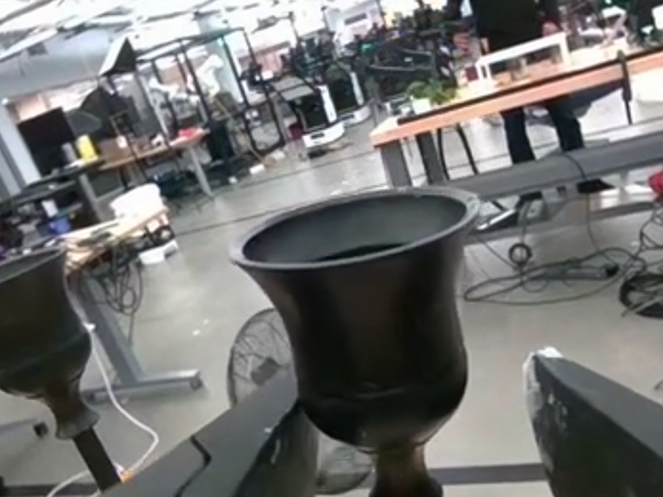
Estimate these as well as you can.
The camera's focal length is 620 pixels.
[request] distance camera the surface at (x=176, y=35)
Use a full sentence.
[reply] The camera is separated from the surface at (x=176, y=35) by 5.59 metres.
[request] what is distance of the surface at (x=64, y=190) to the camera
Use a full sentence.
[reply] The z-distance from the camera to the surface at (x=64, y=190) is 4.47 metres.
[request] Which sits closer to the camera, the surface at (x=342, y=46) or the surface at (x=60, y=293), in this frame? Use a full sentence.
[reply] Comparing the surface at (x=342, y=46) with the surface at (x=60, y=293), the nearer to the camera is the surface at (x=60, y=293).
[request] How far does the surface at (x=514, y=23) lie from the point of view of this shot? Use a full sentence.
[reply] The distance between the lens and the surface at (x=514, y=23) is 2.78 metres.
